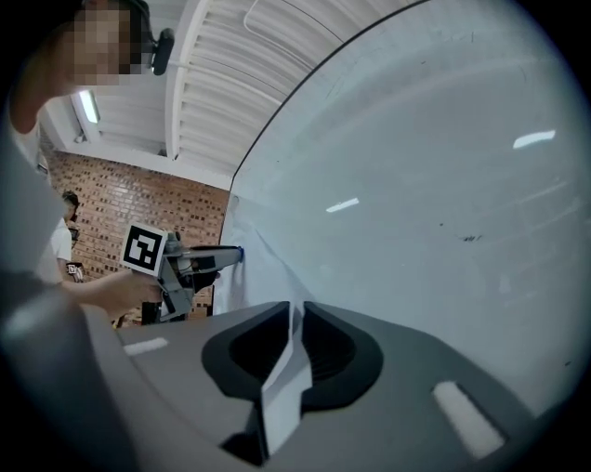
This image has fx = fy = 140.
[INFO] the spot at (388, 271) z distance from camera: 2.7 inches
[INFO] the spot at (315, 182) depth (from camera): 5.2 inches
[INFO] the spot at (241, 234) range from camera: 11.4 inches
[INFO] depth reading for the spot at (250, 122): 45.6 inches
